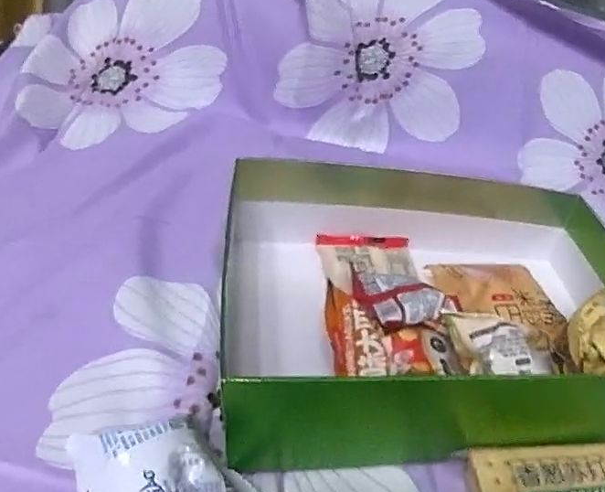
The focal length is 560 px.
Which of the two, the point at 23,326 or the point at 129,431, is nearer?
the point at 129,431

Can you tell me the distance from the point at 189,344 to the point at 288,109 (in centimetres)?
36.7

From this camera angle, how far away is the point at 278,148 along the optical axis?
0.55 meters

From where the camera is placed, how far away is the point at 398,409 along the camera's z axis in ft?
0.80

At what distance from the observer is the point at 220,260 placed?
39.6cm

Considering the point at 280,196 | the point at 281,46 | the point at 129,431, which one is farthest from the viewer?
the point at 281,46

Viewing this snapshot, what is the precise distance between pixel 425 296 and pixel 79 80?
18.77 inches

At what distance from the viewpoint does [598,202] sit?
56.1cm

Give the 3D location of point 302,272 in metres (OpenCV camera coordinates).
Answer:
(0.000, 0.019, 0.397)

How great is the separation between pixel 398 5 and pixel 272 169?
30.8 centimetres

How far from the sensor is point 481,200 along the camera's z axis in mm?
411

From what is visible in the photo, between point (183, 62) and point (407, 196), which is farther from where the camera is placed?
point (183, 62)

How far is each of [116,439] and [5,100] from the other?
438 millimetres

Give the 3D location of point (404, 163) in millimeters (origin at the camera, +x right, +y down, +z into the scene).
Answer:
(105, -90, 597)

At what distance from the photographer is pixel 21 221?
1.363 feet

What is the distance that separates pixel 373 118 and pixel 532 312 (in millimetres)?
335

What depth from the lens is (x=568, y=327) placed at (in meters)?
0.32

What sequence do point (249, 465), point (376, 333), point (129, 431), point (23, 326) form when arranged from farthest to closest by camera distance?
1. point (23, 326)
2. point (376, 333)
3. point (249, 465)
4. point (129, 431)

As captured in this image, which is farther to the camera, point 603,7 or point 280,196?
point 603,7

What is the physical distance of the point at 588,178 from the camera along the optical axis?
0.58m

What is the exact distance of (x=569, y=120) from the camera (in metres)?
0.58

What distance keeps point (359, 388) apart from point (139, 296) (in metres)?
0.18

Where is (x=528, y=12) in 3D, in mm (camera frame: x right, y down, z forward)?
(227, -273, 556)
